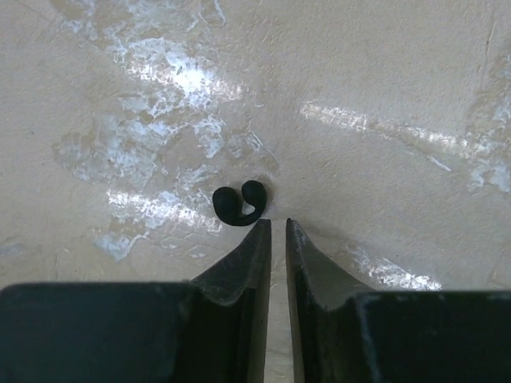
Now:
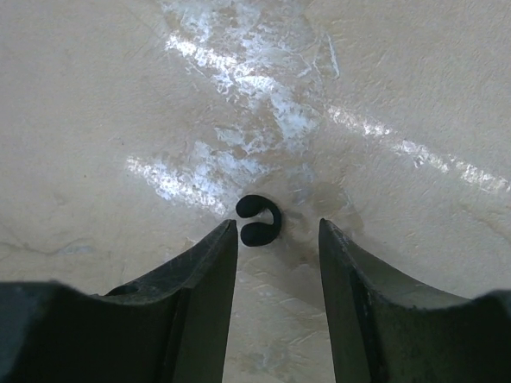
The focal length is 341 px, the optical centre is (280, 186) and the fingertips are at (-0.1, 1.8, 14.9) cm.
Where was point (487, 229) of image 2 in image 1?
[398, 143]
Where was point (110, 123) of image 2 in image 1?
[17, 115]
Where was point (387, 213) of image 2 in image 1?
[299, 148]
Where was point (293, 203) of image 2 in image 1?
[207, 156]
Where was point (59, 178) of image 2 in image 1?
out of view
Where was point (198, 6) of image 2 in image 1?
out of view
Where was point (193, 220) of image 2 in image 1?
[115, 195]
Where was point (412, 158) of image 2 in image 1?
[312, 88]
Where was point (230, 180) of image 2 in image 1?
[143, 147]
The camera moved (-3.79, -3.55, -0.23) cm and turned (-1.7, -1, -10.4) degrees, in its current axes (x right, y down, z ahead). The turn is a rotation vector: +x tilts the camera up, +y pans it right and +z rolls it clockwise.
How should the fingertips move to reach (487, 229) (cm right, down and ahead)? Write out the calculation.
Match in image 1: (398, 143)
Lens distortion: small
Corrected for the turn = (398, 143) rotated by (1.7, 1, 10.4) degrees = (412, 155)
Disparity in x = 412 − 487 = -75 px
Pixels from centre = 412 − 280 = 132 px
Depth = (focal length × move right − pixels from centre × move ahead) ÷ disparity = (341 × (-3.79) − 132 × (-0.23)) ÷ (-75) = (-1292.39 − (-30.36)) ÷ (-75) = -1262.03 ÷ (-75) = 16.8 cm
Right of the camera = (x − centre x) × depth ÷ focal length = (487 − 280) × 16.8 ÷ 341 = 10.2 cm
Down from the camera = (y − centre y) × depth ÷ focal length = (229 − 186) × 16.8 ÷ 341 = 2.1 cm
Offset = (right, down, depth) − fingertips = (10.2, 2.1, 16.8) − (-0.1, 1.8, 14.9) = (10.3, 0.3, 1.9) cm
Would the fingertips close on that exact spot? no
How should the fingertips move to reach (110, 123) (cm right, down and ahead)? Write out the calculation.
Match in image 1: (17, 115)
Lens distortion: small
Corrected for the turn = (17, 115) rotated by (1.7, 1, 10.4) degrees = (42, 60)
Disparity in x = 42 − 110 = -68 px
Pixels from centre = 42 − 280 = -238 px
Depth = (focal length × move right − pixels from centre × move ahead) ÷ disparity = (341 × (-3.79) − (-238) × (-0.23)) ÷ (-68) = (-1292.39 − 54.74) ÷ (-68) = -1347.13 ÷ (-68) = 19.8 cm
Right of the camera = (x − centre x) × depth ÷ focal length = (110 − 280) × 19.8 ÷ 341 = -9.9 cm
Down from the camera = (y − centre y) × depth ÷ focal length = (123 − 186) × 19.8 ÷ 341 = -3.7 cm
Offset = (right, down, depth) − fingertips = (-9.9, -3.7, 19.8) − (-0.1, 1.8, 14.9) = (-9.8, -5.5, 4.9) cm
Would the fingertips close on that exact spot? no
